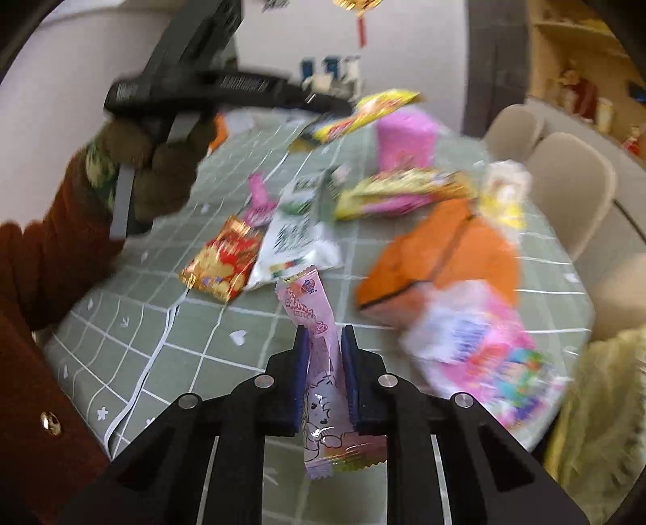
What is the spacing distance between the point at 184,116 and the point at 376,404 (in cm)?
17.7

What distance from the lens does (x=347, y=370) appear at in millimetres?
95

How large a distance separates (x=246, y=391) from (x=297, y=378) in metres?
0.02

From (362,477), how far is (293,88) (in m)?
0.24

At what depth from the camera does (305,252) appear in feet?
0.64

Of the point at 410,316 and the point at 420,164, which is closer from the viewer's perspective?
the point at 410,316

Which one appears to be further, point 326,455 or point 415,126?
point 415,126

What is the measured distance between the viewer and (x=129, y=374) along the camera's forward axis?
15.7cm

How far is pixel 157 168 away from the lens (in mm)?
131

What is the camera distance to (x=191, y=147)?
0.449 feet

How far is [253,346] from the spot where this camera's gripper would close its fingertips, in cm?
7.4

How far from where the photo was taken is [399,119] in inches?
10.24

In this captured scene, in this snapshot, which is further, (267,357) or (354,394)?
(267,357)

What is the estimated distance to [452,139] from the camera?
47.3cm

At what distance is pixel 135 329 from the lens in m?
0.19

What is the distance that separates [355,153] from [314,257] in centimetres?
30.4

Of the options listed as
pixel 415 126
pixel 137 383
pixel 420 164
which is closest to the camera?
pixel 137 383

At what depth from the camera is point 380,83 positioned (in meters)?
1.48

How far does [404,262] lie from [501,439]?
0.427 ft

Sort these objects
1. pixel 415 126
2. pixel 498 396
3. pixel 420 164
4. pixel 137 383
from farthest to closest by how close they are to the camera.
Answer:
1. pixel 420 164
2. pixel 415 126
3. pixel 137 383
4. pixel 498 396

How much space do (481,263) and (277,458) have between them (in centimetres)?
20.5

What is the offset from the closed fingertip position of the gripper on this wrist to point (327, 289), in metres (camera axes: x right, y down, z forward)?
(0.002, -0.021, 0.080)

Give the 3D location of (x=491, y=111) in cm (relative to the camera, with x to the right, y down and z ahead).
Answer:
(107.9, -103.2, 108.4)

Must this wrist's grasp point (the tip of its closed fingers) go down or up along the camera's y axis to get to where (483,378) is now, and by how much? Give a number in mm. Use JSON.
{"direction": "down", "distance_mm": 27}

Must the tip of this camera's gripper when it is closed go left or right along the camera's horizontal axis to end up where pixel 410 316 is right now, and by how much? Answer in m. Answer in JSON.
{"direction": "right", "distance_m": 0.057}

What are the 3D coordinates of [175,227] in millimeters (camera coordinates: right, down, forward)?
(-206, -61, 300)

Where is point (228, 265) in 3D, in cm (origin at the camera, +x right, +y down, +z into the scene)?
(-8.5, -0.5, 21.3)
